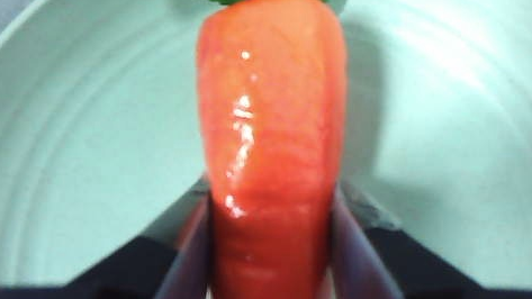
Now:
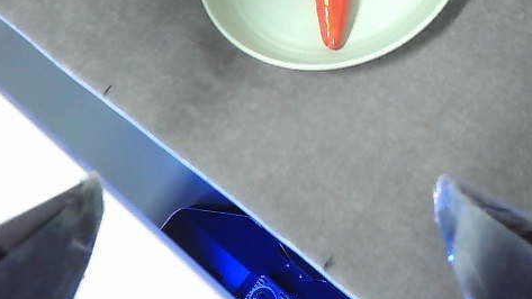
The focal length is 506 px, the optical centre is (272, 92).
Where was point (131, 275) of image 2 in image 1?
out of view
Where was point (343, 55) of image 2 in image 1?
out of view
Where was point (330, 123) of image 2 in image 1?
out of view
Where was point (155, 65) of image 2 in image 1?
out of view
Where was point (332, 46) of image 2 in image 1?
out of view
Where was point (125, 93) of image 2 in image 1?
out of view
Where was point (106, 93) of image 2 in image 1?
out of view
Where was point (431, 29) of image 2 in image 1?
out of view
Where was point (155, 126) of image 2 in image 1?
out of view
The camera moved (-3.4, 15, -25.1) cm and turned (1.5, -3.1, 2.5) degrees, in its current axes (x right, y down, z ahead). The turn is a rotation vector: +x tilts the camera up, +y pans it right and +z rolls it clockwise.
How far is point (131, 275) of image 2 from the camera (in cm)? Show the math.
In image 1: out of view, so can't triangulate
Depth by eye ≈ 35.6 cm
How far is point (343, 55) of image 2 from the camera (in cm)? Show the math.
In image 1: out of view, so can't triangulate
Depth by eye ≈ 35.6 cm
